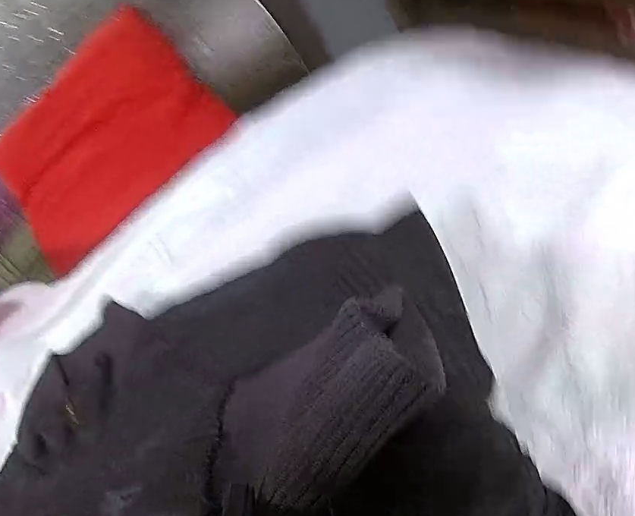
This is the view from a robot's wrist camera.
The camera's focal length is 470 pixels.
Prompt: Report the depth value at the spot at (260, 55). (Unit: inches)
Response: I'd estimate 35 inches.

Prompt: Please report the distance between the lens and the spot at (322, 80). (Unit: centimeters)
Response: About 60 centimeters.

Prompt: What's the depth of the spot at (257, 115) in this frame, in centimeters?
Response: I'd say 64 centimeters.

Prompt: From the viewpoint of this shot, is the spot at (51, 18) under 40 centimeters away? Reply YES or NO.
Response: NO

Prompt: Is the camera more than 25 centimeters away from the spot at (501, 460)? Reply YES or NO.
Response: NO

